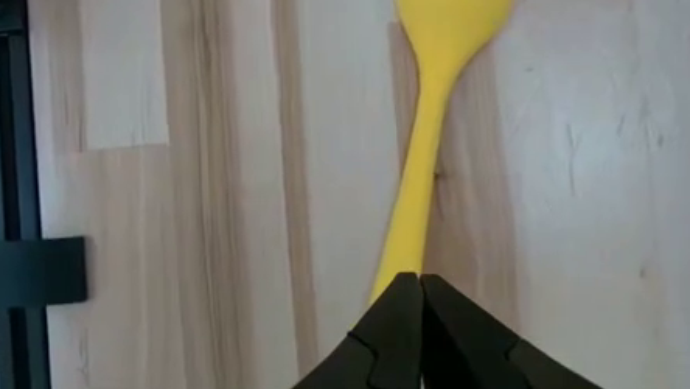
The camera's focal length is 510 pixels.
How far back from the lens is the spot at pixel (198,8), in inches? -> about 7.8 in
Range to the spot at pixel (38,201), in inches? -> about 8.0 in
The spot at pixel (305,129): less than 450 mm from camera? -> yep
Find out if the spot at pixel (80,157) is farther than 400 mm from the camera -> nope
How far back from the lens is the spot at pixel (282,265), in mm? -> about 190 mm
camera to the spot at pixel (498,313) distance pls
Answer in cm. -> about 17.9 cm
